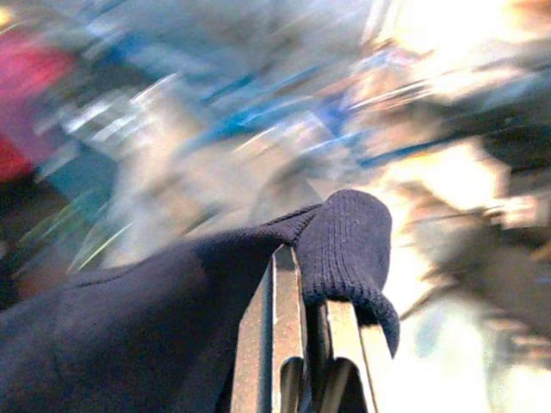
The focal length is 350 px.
Which has the lower depth value, the navy garment at (x=156, y=327) or the spot at pixel (x=526, y=286)? Answer: The navy garment at (x=156, y=327) is in front.
Judging by depth only, is the spot at pixel (x=106, y=317) nearer to the viewer than the spot at pixel (x=531, y=298)? Answer yes or no. Answer: yes
how far away is the spot at pixel (x=146, y=355) from the camera in this shot
I need it in mm. Answer: The spot at pixel (x=146, y=355) sits about 109 mm away.
